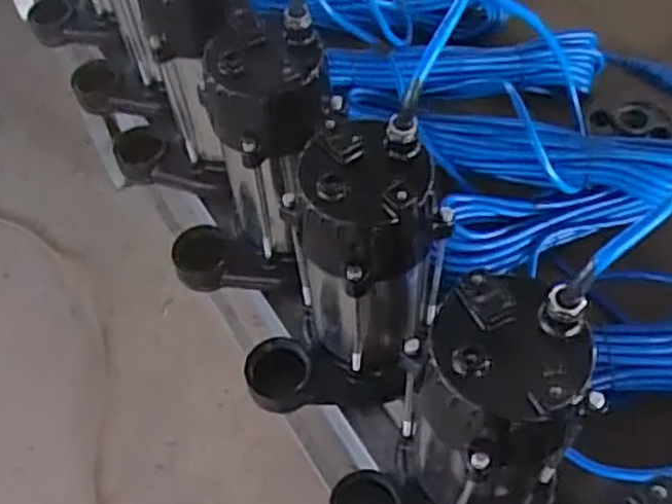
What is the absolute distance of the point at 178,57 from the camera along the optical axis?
63.3 centimetres

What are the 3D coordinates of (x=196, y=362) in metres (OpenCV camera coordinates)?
(-0.294, 0.232, 1.556)

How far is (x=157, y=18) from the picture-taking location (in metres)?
0.61

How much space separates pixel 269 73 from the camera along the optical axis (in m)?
0.54

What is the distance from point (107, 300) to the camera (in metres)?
1.67

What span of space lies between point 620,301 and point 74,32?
0.69 meters

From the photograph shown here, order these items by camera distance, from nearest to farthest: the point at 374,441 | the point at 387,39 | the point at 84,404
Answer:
the point at 374,441 → the point at 387,39 → the point at 84,404

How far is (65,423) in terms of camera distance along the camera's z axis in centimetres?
161.3

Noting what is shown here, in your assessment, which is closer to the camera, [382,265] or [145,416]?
[382,265]

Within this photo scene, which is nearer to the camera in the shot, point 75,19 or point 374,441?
point 374,441

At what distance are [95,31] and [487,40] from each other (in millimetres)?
475

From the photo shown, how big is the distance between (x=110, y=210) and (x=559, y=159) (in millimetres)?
1489

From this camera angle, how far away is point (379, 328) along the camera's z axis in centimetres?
57.3

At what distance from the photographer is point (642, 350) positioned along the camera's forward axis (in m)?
0.60

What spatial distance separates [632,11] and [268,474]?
1.02 metres

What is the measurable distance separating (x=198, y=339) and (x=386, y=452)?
1.02 metres

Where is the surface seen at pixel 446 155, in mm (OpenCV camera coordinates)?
(108, -94, 735)

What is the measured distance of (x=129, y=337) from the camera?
1.60 m

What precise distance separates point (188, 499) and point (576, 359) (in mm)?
1170

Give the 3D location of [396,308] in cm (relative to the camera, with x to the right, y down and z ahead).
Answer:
(4.4, 4.1, 54.9)

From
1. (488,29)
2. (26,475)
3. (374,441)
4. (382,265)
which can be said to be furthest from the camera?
(26,475)

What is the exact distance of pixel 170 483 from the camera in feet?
4.65
